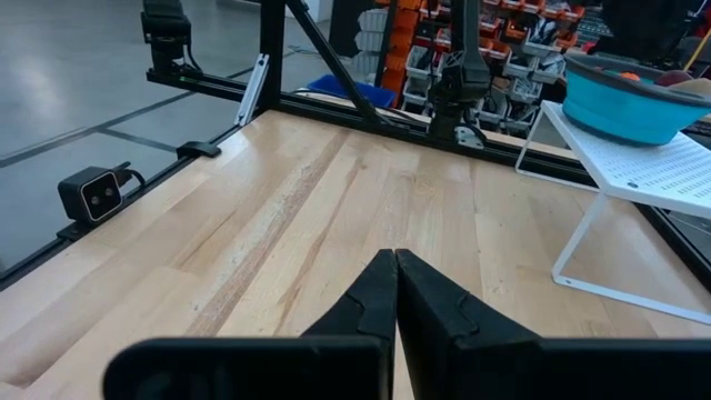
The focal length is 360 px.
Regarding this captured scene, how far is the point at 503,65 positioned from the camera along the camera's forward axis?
205.1 centimetres

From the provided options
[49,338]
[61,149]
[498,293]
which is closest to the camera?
[49,338]

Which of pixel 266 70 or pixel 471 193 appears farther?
pixel 266 70

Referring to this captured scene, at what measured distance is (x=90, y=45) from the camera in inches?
141.90

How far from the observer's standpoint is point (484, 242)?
18.65 inches

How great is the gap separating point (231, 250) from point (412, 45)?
7.800 feet

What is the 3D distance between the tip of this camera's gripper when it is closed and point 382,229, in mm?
353

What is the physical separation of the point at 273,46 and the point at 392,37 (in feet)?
6.686

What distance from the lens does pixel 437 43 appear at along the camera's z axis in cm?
232.5

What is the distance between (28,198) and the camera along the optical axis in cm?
158.1

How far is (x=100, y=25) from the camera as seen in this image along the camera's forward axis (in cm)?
419.9

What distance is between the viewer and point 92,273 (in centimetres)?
33.1

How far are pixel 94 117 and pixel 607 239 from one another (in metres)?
2.843

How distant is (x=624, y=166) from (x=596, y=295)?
15.3 cm

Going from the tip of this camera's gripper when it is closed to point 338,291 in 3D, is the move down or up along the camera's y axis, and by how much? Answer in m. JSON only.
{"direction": "down", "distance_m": 0.072}

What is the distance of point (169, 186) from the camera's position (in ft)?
1.532

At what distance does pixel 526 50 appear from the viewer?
1.977 metres

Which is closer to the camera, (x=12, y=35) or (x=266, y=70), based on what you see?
(x=266, y=70)

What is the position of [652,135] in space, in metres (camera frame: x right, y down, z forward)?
(0.372, -0.085, 0.448)

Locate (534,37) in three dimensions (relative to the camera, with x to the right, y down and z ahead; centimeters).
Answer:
(97.4, -90.4, 195.3)

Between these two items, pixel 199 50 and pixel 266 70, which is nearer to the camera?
pixel 266 70

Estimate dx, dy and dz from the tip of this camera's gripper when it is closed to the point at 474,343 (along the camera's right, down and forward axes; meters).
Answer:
(0.007, 0.003, -0.055)

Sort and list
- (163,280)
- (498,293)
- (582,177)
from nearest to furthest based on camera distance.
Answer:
1. (163,280)
2. (498,293)
3. (582,177)

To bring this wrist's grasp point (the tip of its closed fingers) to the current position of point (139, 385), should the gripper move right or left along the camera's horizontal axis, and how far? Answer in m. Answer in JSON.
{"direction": "left", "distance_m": 0.033}

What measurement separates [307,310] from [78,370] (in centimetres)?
17.5

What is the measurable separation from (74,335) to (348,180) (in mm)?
370

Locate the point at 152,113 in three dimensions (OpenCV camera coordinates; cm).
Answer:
(-144.9, -62.5, 252.8)
